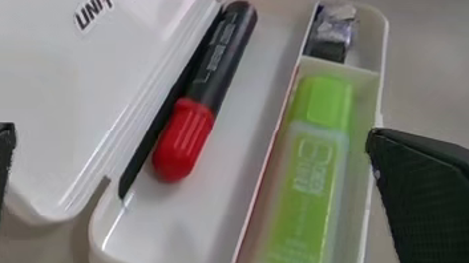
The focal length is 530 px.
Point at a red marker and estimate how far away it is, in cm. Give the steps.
Location: (199, 109)
Edges: (189, 83), (223, 99)
Span in the image = √((223 − 189)² + (99 − 83)²) = 38 px
Real span ≈ 1.6 cm
Depth = focal length × real span ÷ span in the image = 530 × 1.6 ÷ 38 = 22.3 cm
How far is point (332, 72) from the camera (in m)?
0.251
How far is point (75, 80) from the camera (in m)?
0.188
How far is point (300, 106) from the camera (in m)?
0.232
